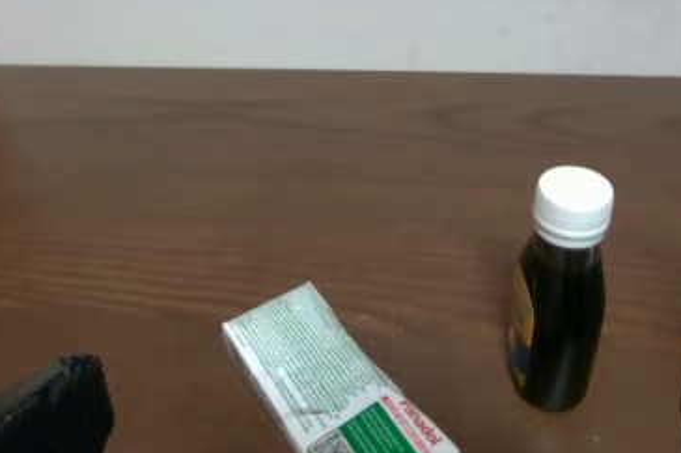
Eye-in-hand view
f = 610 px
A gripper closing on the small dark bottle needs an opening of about 3.7 centimeters.
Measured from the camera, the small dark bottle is 24.4 centimeters away.
